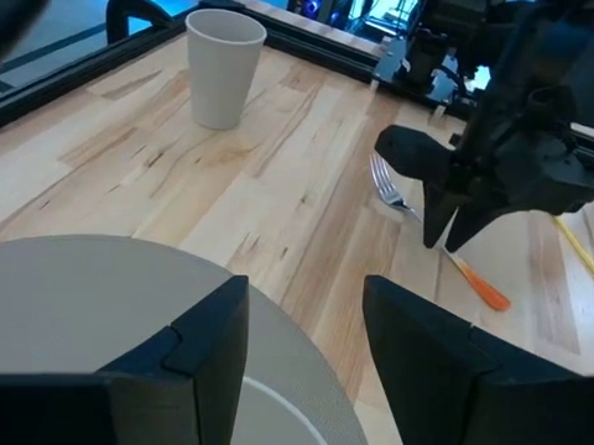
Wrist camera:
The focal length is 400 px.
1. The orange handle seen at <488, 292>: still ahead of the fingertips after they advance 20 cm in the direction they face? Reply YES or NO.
YES
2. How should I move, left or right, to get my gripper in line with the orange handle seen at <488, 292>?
right
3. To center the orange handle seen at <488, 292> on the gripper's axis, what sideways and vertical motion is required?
right: 19.3 cm / down: 13.1 cm
